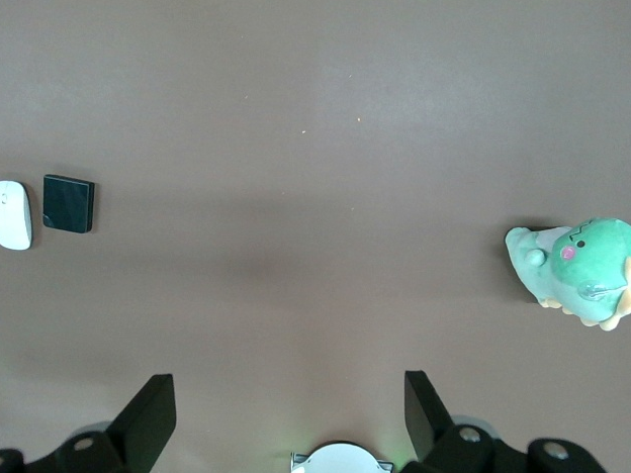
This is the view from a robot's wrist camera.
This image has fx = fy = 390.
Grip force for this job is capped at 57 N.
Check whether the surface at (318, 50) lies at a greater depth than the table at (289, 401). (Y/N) N
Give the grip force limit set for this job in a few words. 57 N
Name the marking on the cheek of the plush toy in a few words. A round pink spot
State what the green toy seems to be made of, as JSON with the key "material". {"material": "soft plush fabric"}
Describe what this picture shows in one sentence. A gripper's dark fingers reach in from the bottom over a plain greyish-beige surface, with a white computer mouse and a dark square object on the left and a green plush toy on the right.
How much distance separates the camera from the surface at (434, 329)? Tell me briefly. Roughly 64.8 cm from the viewpoint.
